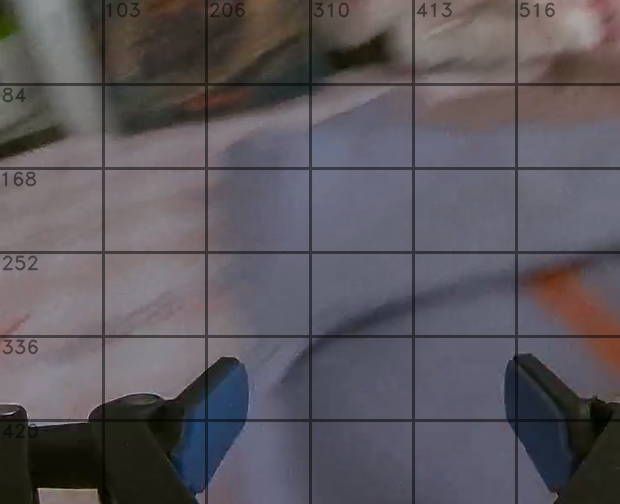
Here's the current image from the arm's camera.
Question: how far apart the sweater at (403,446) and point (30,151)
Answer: ~43.0 cm.

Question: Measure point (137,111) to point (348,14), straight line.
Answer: ~17.6 cm.

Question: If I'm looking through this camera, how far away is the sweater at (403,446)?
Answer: ~19.3 cm.

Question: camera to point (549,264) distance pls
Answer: ~25.0 cm.

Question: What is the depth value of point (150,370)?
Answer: ~26.1 cm.

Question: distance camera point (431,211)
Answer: ~28.2 cm.

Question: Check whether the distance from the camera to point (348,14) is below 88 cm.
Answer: Yes.

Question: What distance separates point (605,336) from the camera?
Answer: ~21.4 cm.

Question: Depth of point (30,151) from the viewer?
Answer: ~49.8 cm.

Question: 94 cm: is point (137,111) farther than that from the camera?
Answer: No.

